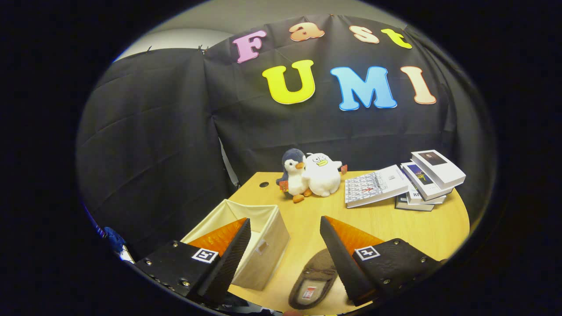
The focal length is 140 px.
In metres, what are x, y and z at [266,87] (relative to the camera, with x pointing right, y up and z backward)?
(-0.118, 0.561, -0.795)

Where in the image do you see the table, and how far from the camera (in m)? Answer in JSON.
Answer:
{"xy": [395, 224], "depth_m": 0.318}

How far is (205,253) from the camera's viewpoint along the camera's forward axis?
0.065 m

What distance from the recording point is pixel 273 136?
922mm

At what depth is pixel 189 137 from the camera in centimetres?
85.4

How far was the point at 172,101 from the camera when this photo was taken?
2.187ft

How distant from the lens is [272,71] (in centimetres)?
73.7

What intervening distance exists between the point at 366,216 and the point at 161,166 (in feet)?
3.705

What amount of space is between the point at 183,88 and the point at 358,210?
1.316 metres

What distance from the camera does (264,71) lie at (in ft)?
2.467

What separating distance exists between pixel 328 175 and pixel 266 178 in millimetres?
417

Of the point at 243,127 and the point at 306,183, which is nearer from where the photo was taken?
the point at 306,183

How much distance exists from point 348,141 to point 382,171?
322 mm

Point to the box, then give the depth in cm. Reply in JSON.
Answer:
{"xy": [259, 245], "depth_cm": 23.4}

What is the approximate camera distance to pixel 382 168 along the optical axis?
0.735 m

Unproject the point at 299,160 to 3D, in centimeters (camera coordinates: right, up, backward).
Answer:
(5.6, 1.4, -54.9)

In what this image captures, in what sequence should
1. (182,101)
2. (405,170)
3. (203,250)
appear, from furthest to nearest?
(182,101)
(405,170)
(203,250)

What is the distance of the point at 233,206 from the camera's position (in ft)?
1.285

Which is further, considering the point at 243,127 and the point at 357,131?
the point at 243,127

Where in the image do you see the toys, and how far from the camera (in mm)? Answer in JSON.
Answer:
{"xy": [309, 175], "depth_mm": 553}

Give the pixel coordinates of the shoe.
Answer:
(314, 280)
